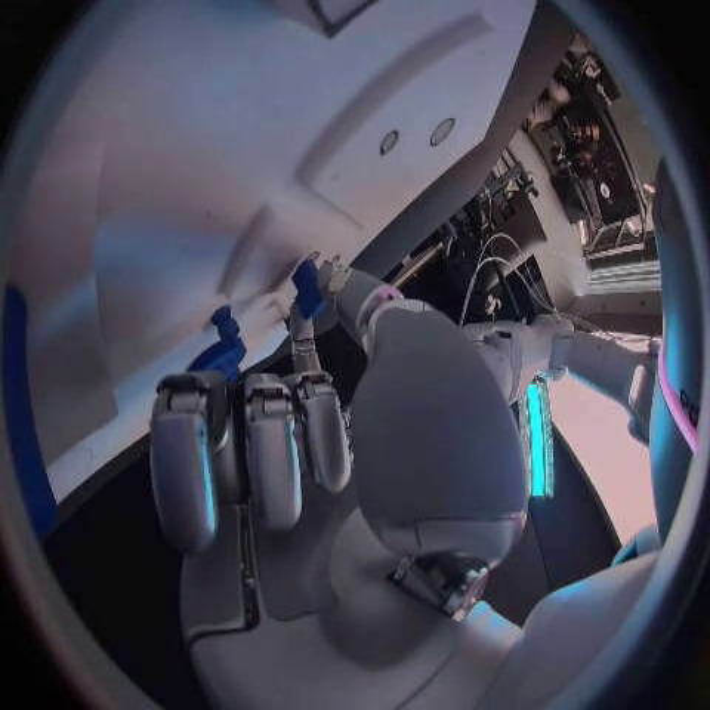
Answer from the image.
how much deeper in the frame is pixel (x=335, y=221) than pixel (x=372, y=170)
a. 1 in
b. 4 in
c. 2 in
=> a
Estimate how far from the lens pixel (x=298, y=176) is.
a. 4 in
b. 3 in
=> b
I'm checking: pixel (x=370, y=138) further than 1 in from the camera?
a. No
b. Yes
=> b
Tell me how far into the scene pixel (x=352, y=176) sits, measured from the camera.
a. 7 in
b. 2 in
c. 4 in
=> c
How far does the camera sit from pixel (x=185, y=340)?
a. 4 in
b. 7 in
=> a
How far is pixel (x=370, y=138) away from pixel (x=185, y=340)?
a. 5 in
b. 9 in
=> a
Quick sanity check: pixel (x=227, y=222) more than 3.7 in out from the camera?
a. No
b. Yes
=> a
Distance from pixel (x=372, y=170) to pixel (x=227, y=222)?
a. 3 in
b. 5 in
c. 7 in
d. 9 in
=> a
